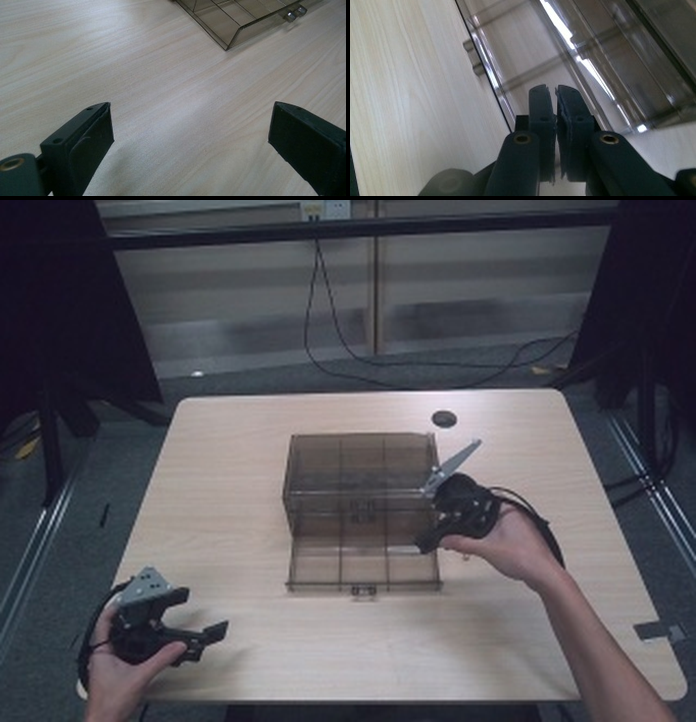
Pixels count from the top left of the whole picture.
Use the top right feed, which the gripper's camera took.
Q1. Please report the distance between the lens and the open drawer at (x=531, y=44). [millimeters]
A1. ~199 millimeters

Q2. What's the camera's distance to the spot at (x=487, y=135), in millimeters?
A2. ~191 millimeters

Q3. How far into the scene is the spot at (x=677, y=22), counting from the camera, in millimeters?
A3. ~98 millimeters

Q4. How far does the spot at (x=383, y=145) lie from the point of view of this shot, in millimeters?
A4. ~209 millimeters

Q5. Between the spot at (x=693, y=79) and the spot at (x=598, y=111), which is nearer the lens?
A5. the spot at (x=693, y=79)

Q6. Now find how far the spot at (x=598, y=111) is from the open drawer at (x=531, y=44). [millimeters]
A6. ~83 millimeters

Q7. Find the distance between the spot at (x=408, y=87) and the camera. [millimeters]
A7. ~216 millimeters

